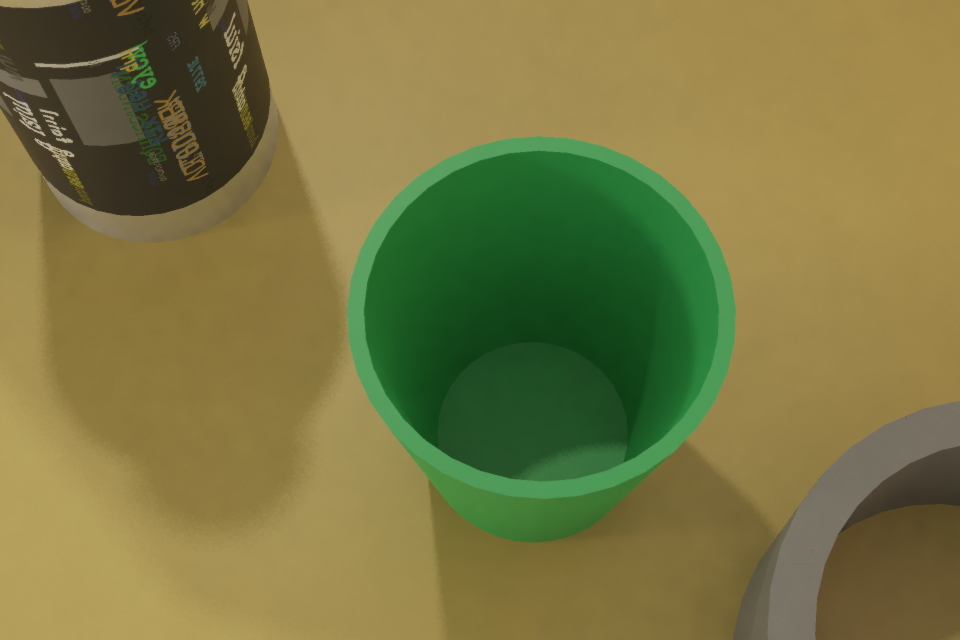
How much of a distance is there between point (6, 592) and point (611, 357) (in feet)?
0.461

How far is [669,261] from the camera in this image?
293mm

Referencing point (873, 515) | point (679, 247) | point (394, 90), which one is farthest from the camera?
point (394, 90)

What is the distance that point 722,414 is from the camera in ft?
1.142

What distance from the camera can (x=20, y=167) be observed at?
372mm

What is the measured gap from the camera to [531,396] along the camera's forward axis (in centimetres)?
34.6

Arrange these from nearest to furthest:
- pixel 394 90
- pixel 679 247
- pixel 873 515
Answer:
pixel 679 247
pixel 873 515
pixel 394 90

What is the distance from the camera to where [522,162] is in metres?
0.288

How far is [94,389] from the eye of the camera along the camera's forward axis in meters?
0.352

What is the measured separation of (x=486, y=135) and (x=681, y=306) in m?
0.096

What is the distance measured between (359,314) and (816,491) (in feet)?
0.304

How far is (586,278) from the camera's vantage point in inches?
12.64

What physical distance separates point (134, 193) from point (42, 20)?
2.77 inches

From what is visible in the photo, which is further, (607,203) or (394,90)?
(394,90)

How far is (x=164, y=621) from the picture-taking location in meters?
0.333

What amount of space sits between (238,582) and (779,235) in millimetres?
147

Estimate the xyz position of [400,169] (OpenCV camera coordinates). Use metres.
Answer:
(-0.019, -0.036, 0.371)

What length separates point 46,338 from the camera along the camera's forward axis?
1.170 ft

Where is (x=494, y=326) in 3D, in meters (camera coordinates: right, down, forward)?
(0.003, 0.001, 0.341)

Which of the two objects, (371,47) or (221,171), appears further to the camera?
(371,47)

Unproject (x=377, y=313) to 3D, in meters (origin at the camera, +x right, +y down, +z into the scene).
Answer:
(-0.019, -0.001, 0.285)

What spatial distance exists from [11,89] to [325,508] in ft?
0.362
